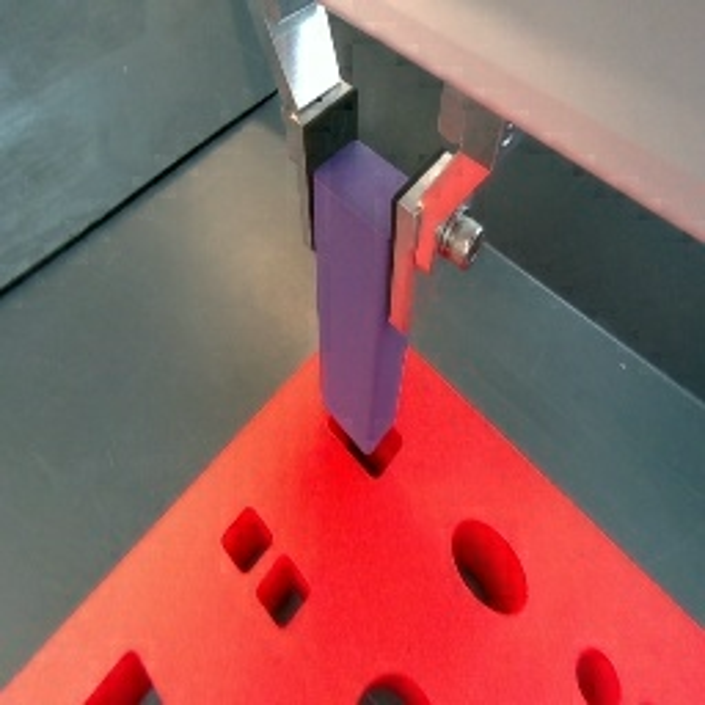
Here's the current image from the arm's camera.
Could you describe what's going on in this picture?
A metal gripper is holding a long purple piece upright over a bright red board with holes of various shapes. The lower end of the piece is at a rectangular hole near the board's corner. Plain grey surfaces surround the board.
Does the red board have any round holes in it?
Yes, it does.
What is the depth value of the bar @ 356,298? (in centimetres) No need to be exact.
15
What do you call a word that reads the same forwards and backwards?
A palindrome.
Tell me which of the point at 367,483 and the point at 188,243 sits nearer to the lens.
point at 367,483
What is the distance between the camera and the block @ 417,593? (in centimetres) No need to be exact.
19
How far away does the point at 621,86 sit from the point where this was shot? (in centimetres) No need to be exact.
6
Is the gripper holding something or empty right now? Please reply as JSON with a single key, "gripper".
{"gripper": "holding something"}
